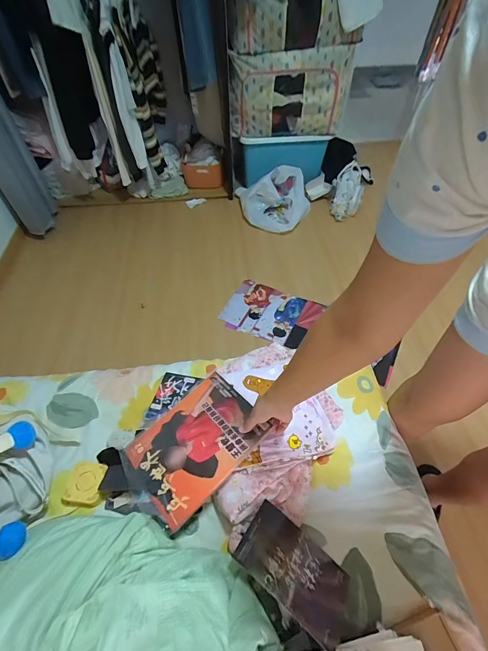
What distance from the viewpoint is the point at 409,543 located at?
64.3cm

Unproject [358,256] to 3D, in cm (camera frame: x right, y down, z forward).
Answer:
(66.8, -40.3, 185.1)

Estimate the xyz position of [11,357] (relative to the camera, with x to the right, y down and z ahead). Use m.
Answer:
(-1.139, 0.157, 1.556)

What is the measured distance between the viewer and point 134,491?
0.667m

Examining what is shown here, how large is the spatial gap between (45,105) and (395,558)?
221.3 cm

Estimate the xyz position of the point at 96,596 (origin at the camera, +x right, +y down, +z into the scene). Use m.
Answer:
(-0.217, 0.400, 0.469)

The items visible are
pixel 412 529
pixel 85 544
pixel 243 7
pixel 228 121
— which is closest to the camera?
pixel 85 544

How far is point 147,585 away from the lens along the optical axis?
0.481m

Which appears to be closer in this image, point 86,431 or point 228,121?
point 86,431

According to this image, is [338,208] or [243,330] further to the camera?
[338,208]

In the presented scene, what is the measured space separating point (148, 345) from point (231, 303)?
0.568 meters

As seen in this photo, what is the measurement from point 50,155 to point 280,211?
4.351 feet

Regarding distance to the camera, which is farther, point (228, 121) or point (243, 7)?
point (228, 121)

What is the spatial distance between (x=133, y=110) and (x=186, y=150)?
0.382m

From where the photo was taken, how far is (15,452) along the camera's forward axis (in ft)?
2.164

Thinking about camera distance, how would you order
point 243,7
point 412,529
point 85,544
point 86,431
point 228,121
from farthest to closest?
point 228,121 → point 243,7 → point 86,431 → point 412,529 → point 85,544

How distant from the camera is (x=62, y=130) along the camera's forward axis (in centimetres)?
172.4

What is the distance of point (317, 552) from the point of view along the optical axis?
61.9 centimetres

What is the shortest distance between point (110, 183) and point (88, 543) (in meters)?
1.964

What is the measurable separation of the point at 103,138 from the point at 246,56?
90.9cm

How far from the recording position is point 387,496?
692 millimetres

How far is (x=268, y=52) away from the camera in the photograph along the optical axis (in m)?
1.311

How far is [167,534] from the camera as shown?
60.1 centimetres
